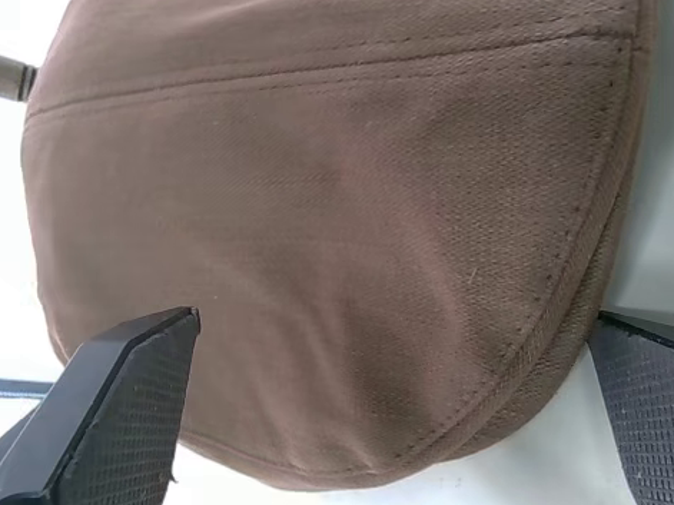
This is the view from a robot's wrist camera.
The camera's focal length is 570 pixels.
Operator: Along the viewing direction, how far away is the cap at (341,196) (millimeters)?
Robot: ~108mm
Operator: Please determine how far apart the point at (123,398) and the cap at (341,196) are. Use millimeters.
Robot: ~56mm
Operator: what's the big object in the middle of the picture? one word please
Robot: cap
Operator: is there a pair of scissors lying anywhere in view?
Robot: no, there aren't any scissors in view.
Operator: i need the depth for the point at (123,398)
Use millimeters.
Robot: ~69mm
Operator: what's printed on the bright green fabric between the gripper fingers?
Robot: the fabric is actually brown, and there's no print visible on it, just stitching.
